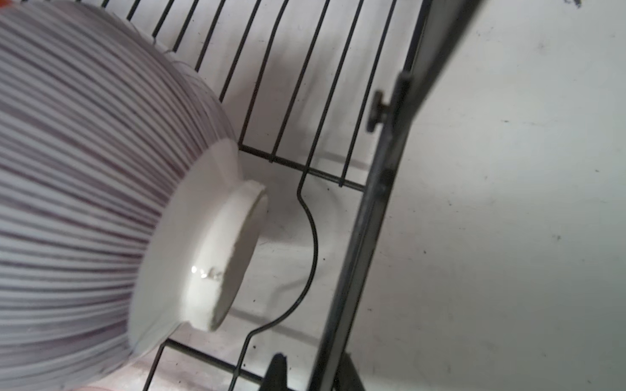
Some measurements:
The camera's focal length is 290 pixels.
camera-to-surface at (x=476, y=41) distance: 17.3 centimetres.
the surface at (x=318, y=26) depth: 16.5 centimetres.
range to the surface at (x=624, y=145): 15.6 centimetres.
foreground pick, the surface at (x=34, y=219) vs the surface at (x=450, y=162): The surface at (x=34, y=219).
